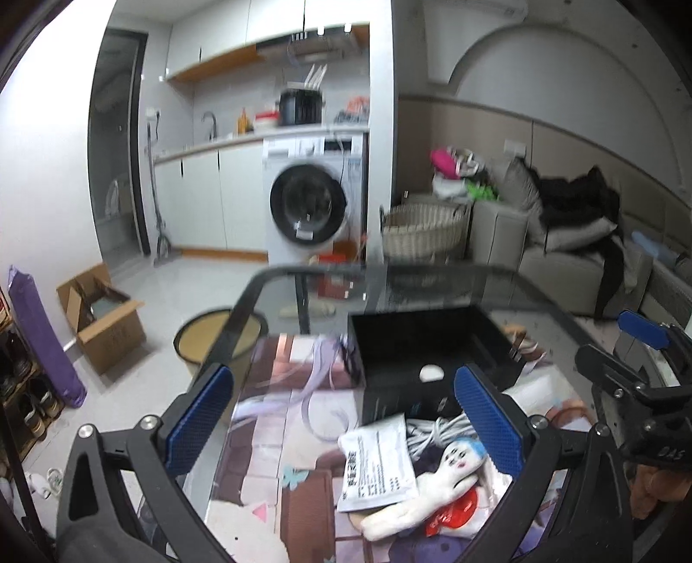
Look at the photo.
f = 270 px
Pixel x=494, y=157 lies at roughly 1503 mm from the camera.
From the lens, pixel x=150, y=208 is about 1712 mm away.
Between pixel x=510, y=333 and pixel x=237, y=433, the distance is 423 mm.
